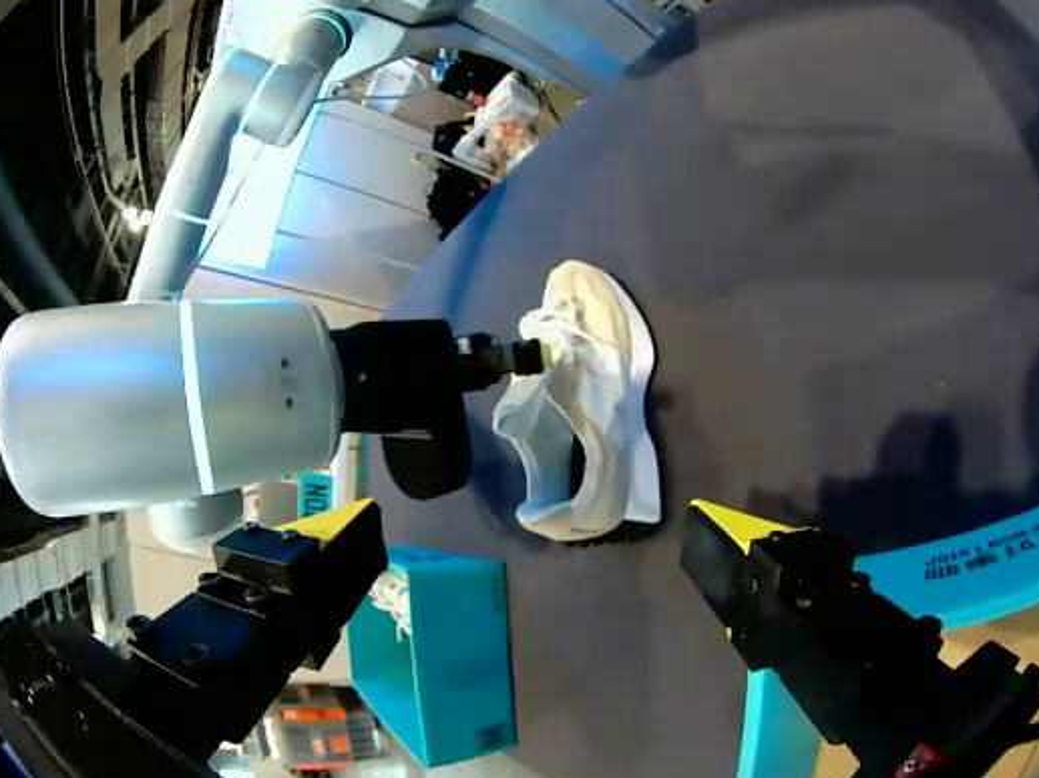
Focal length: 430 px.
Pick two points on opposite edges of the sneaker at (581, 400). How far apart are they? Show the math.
Actual size ≈ 13.6 cm
Edges: (498, 404), (646, 398)
Apparent size = √((646 − 498)² + (404 − 398)²) = 148 px
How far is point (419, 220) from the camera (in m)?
2.733
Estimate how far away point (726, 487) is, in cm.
30.9
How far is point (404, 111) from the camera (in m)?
2.783
